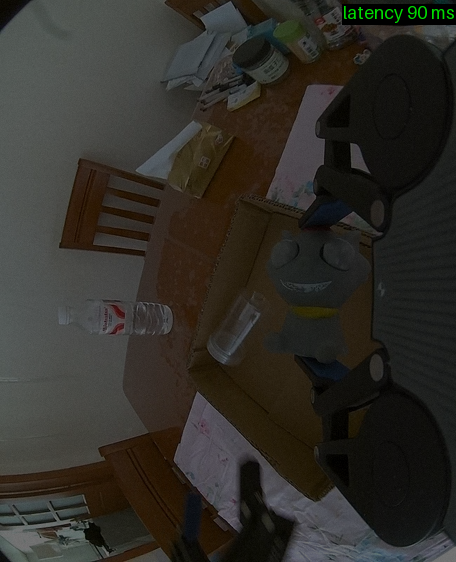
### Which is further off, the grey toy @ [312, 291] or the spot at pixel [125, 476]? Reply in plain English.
The spot at pixel [125, 476], I'd say.

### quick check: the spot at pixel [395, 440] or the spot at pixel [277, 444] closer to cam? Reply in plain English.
I'd say the spot at pixel [395, 440].

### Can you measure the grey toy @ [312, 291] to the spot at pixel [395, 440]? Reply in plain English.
Somewhere around 0.074 meters.

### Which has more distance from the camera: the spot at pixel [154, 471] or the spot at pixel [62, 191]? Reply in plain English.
The spot at pixel [62, 191] is the farther one.

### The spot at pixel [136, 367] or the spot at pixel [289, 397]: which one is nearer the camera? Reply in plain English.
The closer one is the spot at pixel [289, 397].

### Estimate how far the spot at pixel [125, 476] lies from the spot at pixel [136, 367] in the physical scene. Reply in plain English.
Approximately 0.295 meters.

